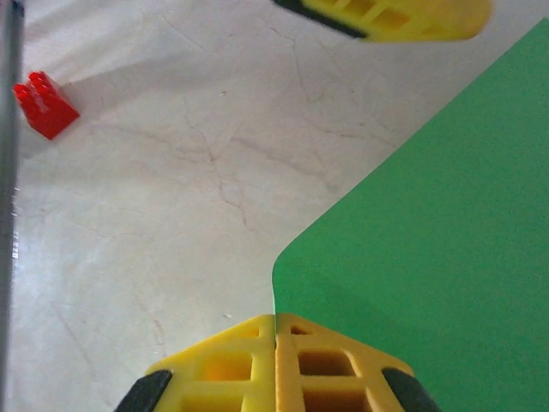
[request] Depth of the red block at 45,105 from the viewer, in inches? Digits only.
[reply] 10.1
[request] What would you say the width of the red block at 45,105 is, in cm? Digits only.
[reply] 3.1
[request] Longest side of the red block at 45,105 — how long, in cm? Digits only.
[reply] 4.6
